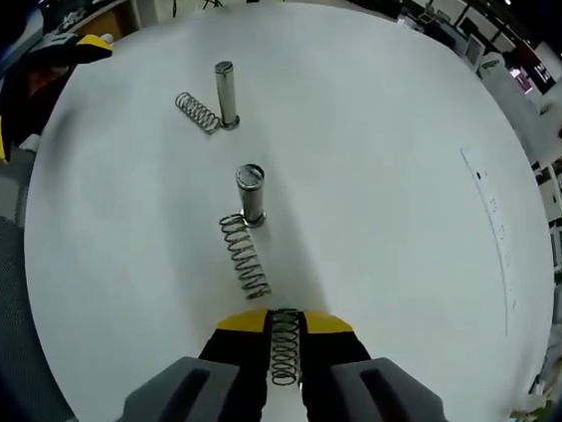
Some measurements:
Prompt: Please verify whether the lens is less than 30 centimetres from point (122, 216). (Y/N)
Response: Y

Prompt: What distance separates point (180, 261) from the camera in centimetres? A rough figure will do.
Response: 12

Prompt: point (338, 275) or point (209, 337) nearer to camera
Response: point (209, 337)

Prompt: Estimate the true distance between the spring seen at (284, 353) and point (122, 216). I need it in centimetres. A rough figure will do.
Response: 15

